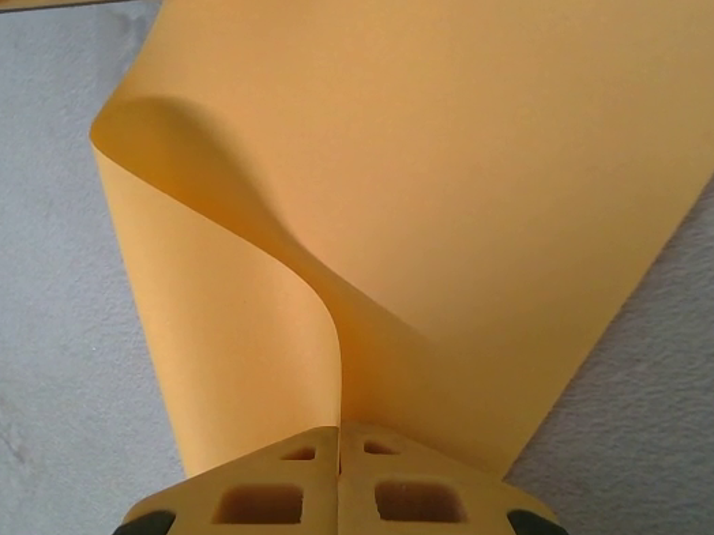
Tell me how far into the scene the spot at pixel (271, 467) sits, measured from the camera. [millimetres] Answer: Around 75 mm.
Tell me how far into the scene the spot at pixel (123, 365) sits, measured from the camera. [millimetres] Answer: Around 128 mm.
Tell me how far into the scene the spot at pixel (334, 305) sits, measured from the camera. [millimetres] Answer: Around 93 mm.
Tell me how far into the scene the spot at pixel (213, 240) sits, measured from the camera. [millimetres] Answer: Around 105 mm.
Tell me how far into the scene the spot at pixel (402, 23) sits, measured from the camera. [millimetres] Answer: Around 79 mm.
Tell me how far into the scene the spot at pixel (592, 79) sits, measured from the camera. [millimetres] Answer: Around 68 mm.
